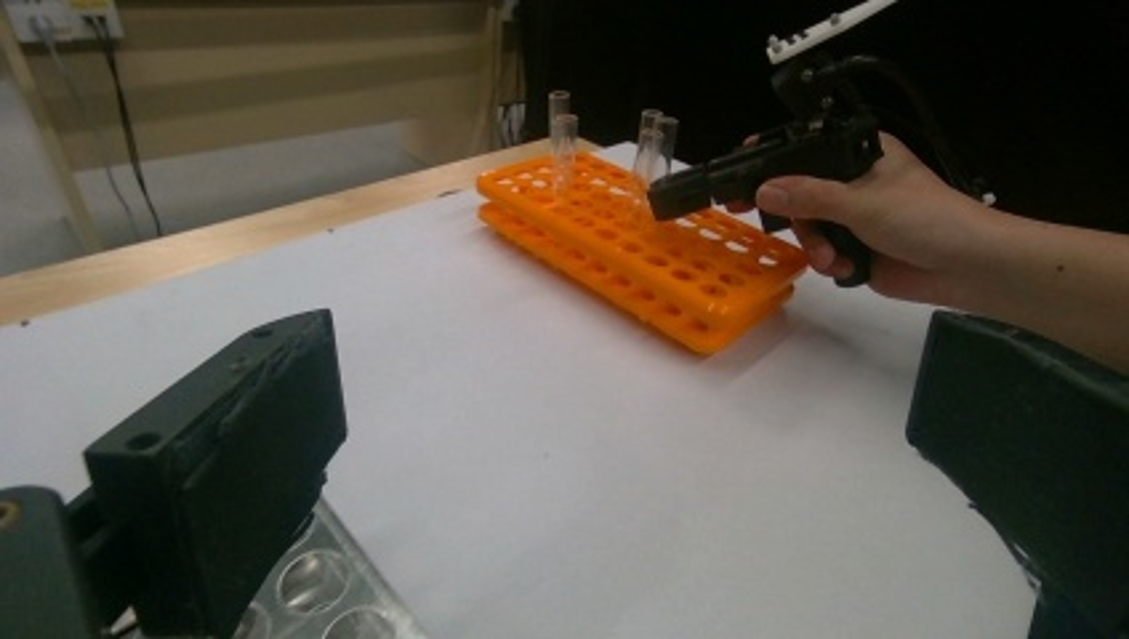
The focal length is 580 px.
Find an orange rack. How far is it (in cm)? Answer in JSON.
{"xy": [698, 272], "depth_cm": 37.9}
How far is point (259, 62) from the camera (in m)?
1.395
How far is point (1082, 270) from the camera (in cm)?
29.7
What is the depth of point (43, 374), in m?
0.314
